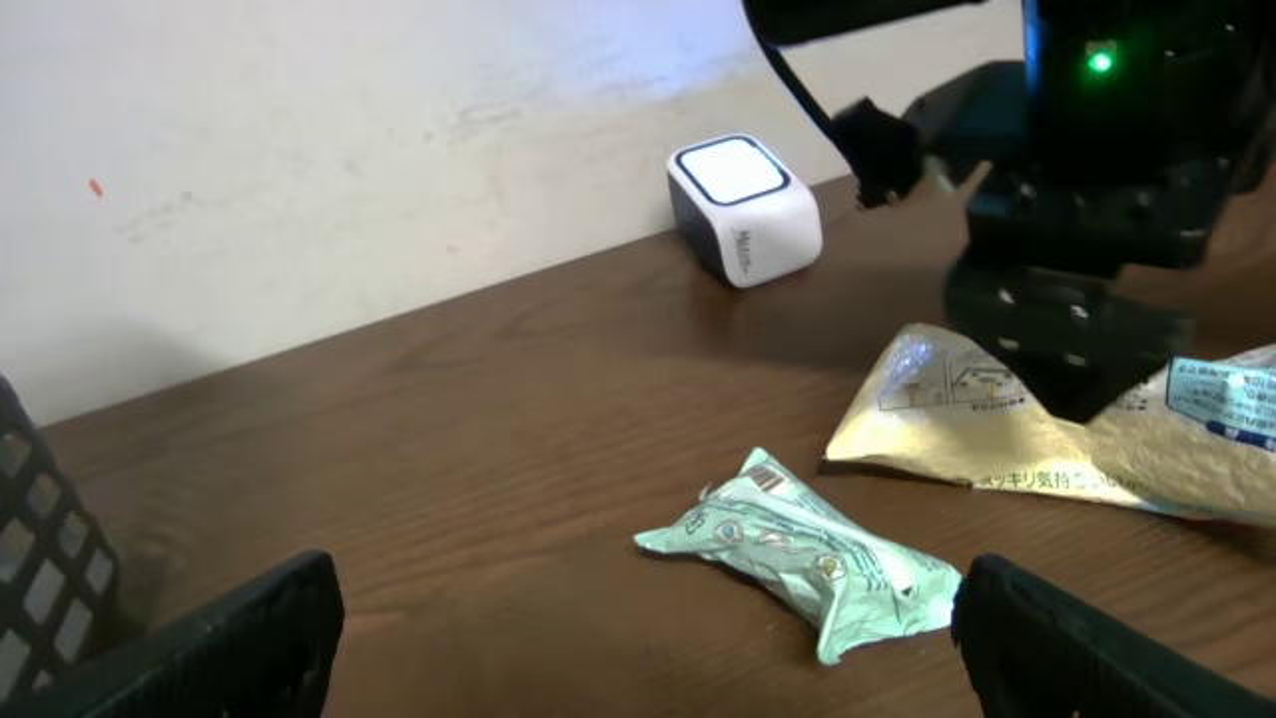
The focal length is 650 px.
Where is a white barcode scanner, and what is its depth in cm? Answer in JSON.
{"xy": [746, 212], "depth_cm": 47.7}
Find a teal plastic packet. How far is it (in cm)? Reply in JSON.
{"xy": [870, 589], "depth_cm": 24.1}
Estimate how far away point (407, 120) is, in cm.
51.0
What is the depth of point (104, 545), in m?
0.289
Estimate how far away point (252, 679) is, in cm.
8.0
